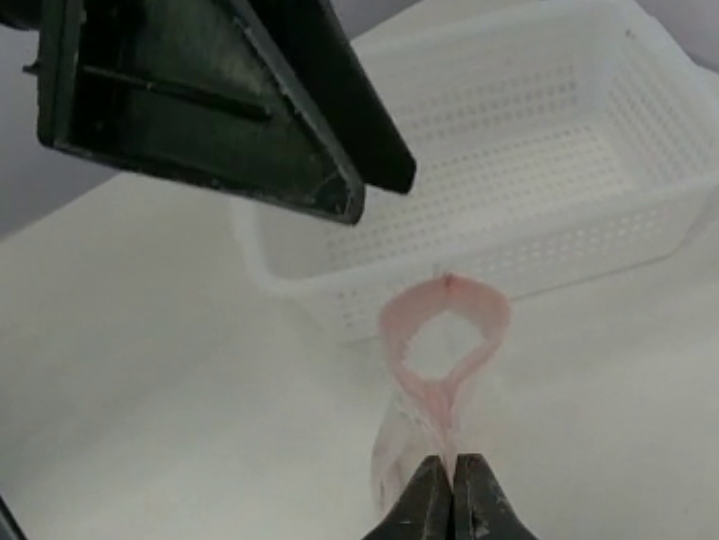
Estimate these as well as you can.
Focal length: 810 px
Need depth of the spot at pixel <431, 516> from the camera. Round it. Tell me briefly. Estimated at 0.11m.
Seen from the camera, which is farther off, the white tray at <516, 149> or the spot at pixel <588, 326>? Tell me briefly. The white tray at <516, 149> is farther.
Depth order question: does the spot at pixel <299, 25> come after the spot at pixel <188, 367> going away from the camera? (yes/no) No
